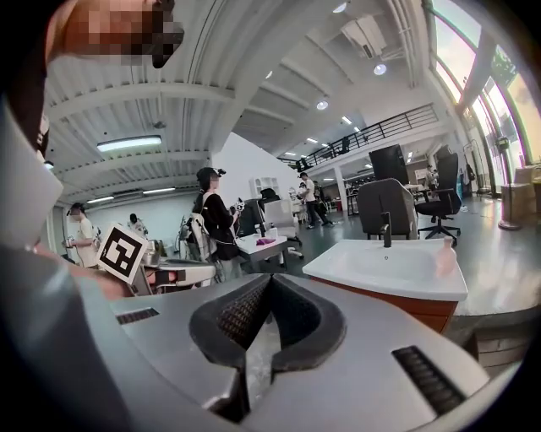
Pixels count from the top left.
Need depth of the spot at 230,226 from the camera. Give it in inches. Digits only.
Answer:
43
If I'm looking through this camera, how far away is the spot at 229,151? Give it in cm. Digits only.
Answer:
360
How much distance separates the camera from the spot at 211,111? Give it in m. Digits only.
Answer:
1.78
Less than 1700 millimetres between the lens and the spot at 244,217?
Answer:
No.
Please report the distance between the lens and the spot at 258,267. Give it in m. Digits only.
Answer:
1.03
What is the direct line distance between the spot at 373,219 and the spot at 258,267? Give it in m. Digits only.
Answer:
1.02
